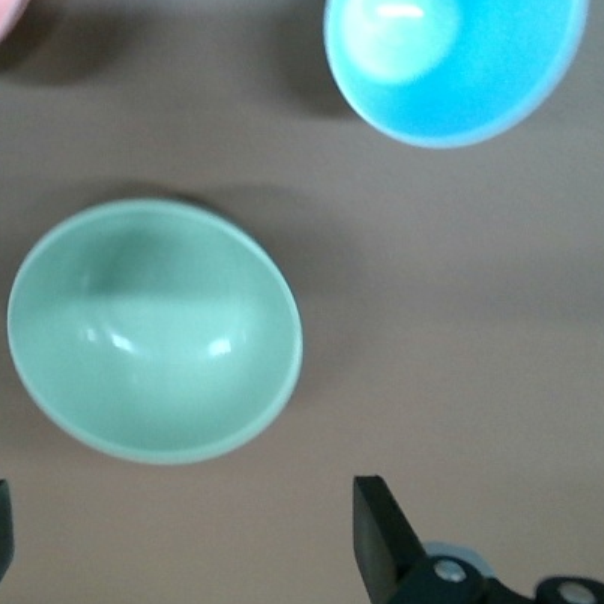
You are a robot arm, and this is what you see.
Moving straight along its axis, the tool tip reaches the level of the green bowl at (156,327) after 15.5 centimetres.
Compared with the jaws, the blue bowl at (456,12) is off to the right.
To center on the green bowl at (156,327), the arm must translate left.
The blue bowl at (456,12) appears at a camera distance of 24.6 centimetres.
